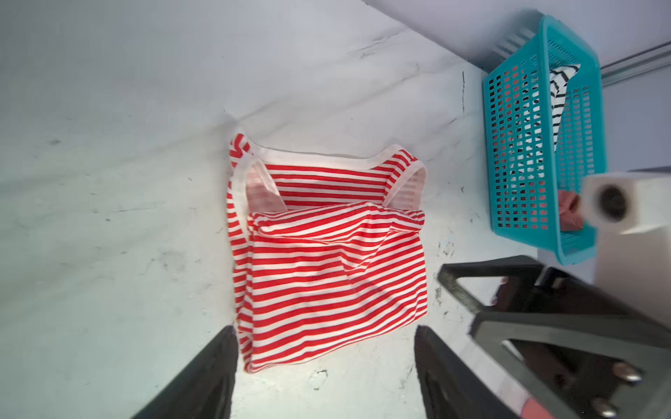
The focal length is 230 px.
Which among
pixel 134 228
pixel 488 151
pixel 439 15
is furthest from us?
pixel 488 151

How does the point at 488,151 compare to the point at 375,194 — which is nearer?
the point at 375,194

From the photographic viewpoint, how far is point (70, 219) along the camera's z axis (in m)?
0.170

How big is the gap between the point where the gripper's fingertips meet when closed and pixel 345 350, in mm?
206

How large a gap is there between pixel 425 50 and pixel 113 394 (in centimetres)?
51.9

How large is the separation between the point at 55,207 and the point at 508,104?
1.867 ft

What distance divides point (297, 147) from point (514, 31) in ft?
1.377

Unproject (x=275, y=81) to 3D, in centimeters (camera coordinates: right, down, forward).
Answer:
(-6.0, -12.5, 25.1)

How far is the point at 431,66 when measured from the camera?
0.377 m

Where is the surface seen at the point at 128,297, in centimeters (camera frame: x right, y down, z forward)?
(-15.9, 6.6, 18.3)

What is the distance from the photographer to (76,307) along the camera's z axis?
0.554 ft

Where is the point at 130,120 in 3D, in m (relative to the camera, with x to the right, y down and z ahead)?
(-0.163, -0.065, 0.190)

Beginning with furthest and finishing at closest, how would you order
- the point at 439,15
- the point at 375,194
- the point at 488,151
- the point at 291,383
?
1. the point at 488,151
2. the point at 439,15
3. the point at 375,194
4. the point at 291,383

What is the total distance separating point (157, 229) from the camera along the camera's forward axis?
0.194 metres

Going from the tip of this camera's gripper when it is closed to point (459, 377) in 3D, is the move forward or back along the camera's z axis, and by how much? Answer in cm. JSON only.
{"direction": "back", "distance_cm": 2.7}

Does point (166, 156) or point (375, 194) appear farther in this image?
point (375, 194)

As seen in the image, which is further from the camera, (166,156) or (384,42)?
(384,42)

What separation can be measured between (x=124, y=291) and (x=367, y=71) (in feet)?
1.104

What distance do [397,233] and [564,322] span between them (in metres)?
0.176

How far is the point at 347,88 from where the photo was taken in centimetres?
29.5

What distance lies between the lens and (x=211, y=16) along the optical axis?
0.224 m

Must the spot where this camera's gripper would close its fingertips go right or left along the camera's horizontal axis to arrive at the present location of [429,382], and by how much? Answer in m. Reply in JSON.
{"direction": "right", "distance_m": 0.036}

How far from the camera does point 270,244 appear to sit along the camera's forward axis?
0.217 metres

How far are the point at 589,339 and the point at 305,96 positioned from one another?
281 mm

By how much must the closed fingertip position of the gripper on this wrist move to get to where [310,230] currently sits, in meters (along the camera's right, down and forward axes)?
(-0.020, -0.029, 0.129)

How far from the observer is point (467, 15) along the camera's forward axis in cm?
35.6

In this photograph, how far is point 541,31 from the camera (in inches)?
13.36
